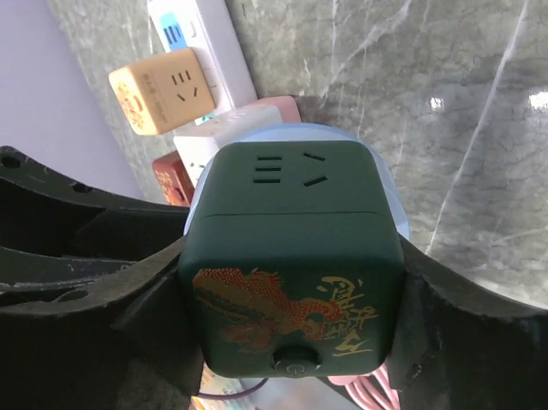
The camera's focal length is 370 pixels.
Input: In a copy of this image mirrored top-to-bottom, is the dark-green dragon-printed cube plug at pixel [292, 272] to the right or left of the white plug at pixel [199, 143]?
Output: Right
Input: Explaining to a person looking back at the camera: is the dark-green dragon-printed cube plug at pixel [292, 272] on their left or right relative to the white plug at pixel [199, 143]?
Output: Left
